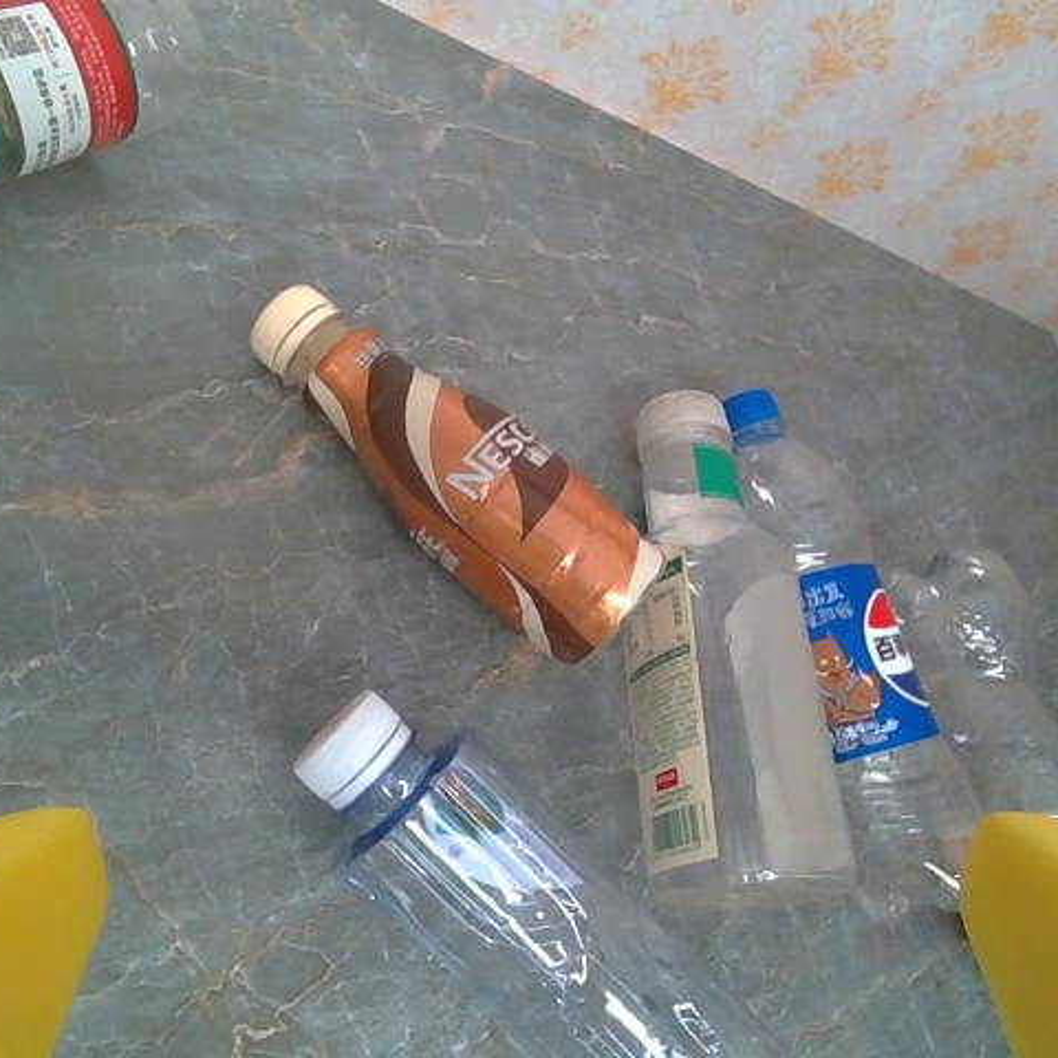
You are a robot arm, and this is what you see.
Taking its longest dimension, the brown bottle at (x=490, y=501) measures about 16.1cm.
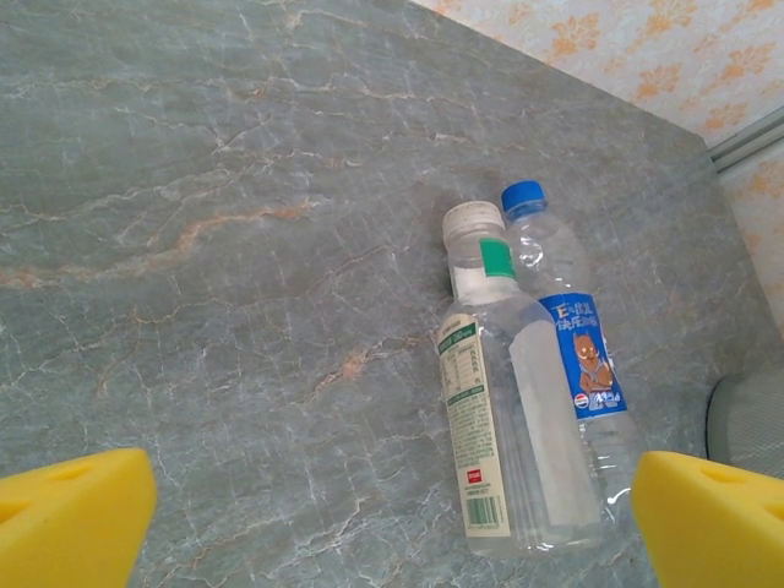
Taking its longest dimension, the bottle at (x=527, y=478) measures about 20.0cm.
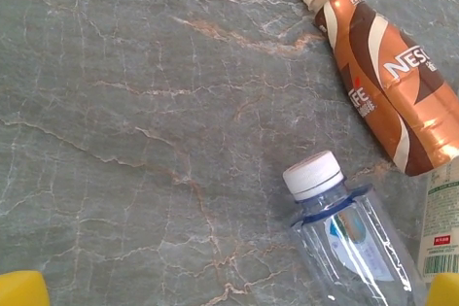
Taking its longest dimension, the white cap at (x=308, y=178) measures about 3.1cm.
